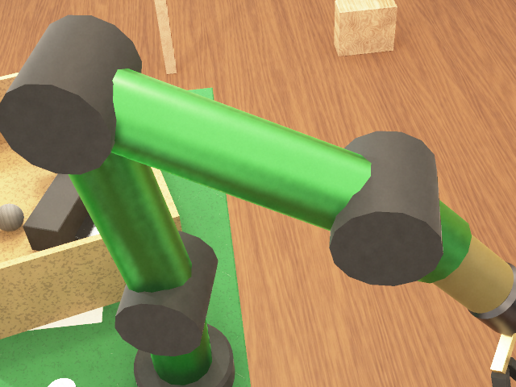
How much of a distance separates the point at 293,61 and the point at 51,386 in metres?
2.36

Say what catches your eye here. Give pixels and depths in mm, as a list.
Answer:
- ball [10,217]: 998 mm

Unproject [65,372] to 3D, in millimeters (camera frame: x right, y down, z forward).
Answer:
(-230, 213, 854)

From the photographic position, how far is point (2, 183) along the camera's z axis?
1099mm

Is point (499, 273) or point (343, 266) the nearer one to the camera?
point (343, 266)

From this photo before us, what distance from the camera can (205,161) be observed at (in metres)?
0.55

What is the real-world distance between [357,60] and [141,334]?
2.35m

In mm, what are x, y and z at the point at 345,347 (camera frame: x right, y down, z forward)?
(235, 413, 1923)

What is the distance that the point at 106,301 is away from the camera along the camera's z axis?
917 millimetres

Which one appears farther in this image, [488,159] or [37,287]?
[488,159]

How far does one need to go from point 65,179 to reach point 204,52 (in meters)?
2.06

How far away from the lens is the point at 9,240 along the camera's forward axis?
1.01m

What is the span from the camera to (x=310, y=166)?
0.55m

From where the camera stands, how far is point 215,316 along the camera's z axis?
35.51 inches

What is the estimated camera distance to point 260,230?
7.376 feet

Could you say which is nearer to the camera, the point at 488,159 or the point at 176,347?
the point at 176,347

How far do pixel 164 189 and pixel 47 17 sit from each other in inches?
104.15

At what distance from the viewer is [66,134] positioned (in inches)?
20.97
